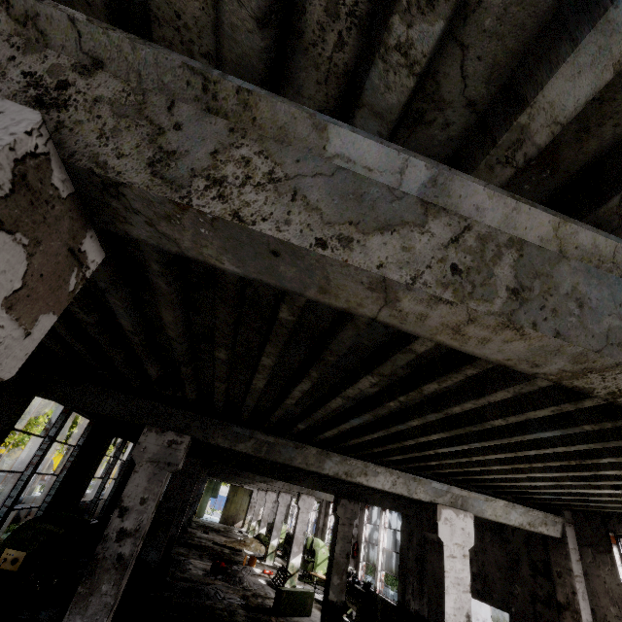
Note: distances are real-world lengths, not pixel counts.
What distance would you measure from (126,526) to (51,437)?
438 centimetres

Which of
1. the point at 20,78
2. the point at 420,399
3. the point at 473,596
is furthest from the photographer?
the point at 473,596

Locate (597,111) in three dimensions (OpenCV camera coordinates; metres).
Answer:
(1.04, -0.72, 1.12)

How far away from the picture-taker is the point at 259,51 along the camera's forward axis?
105 cm

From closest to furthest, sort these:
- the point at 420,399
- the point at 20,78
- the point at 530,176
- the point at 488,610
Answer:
the point at 20,78
the point at 530,176
the point at 420,399
the point at 488,610

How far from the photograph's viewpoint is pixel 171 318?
299 centimetres

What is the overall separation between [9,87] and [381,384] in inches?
141

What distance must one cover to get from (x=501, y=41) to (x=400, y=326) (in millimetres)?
1009

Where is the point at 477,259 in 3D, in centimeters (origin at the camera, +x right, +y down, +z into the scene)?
(58, -18, 108)

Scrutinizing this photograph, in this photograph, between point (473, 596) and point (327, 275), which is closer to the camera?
point (327, 275)

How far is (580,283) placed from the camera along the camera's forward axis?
1.14 metres

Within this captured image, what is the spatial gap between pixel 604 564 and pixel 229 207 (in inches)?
384

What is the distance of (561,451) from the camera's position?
3.79 meters

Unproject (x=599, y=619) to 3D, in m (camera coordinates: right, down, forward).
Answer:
(5.62, 6.02, 6.06)

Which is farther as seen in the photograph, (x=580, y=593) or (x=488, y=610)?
(x=488, y=610)

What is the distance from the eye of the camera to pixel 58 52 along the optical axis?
0.93 m

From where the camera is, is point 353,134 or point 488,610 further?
point 488,610

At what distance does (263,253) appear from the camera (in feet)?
3.43

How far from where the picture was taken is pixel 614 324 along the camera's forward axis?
1.14 metres

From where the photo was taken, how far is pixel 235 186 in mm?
969

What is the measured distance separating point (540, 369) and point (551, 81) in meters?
1.02

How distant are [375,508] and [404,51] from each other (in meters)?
41.4

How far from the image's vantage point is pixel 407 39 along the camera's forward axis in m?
0.95
